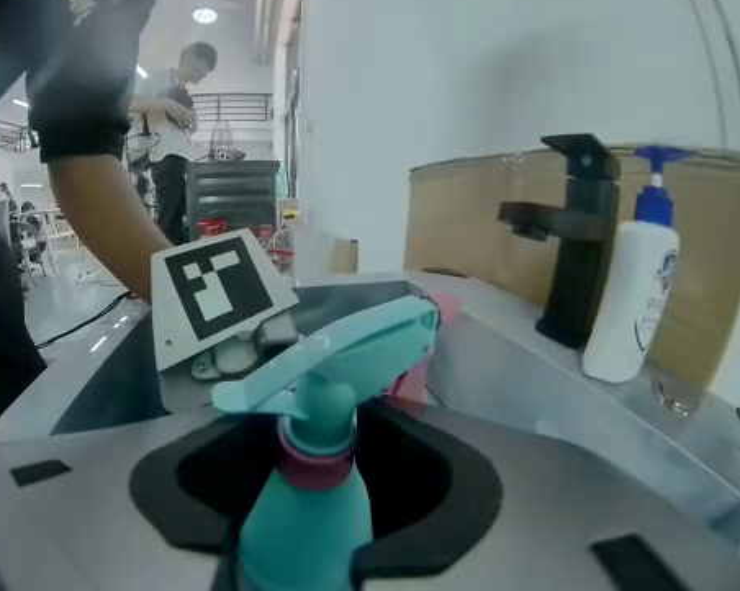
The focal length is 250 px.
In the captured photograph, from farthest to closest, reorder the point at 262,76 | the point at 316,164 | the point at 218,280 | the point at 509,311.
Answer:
1. the point at 262,76
2. the point at 316,164
3. the point at 509,311
4. the point at 218,280

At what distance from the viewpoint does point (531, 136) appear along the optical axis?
1.018 ft

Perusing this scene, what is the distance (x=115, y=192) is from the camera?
16.0 centimetres

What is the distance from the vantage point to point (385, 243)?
77.1 centimetres

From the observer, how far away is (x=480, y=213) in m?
0.412

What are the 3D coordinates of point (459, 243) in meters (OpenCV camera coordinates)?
(0.172, -0.097, 0.465)

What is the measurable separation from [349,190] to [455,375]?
0.921 meters

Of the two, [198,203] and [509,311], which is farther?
[198,203]

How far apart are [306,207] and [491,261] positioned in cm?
171.6

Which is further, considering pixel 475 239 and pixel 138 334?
pixel 475 239

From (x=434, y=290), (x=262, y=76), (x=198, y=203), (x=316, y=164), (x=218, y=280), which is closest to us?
(x=218, y=280)

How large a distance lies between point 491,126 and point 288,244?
932 millimetres

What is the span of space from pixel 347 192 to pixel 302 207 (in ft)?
3.724

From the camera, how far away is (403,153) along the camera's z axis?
0.616 m

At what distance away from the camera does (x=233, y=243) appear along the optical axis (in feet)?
0.450

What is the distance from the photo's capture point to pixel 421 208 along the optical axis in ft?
1.869

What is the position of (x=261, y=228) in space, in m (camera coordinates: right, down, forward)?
(-0.526, -0.327, 1.094)

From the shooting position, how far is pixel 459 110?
41.7 centimetres

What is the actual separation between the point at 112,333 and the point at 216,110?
19.401ft

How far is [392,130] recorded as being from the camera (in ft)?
2.107

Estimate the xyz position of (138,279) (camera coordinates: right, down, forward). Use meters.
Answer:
(-0.240, -0.012, 0.189)

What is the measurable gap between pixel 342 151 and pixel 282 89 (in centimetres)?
496.3

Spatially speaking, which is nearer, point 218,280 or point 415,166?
point 218,280
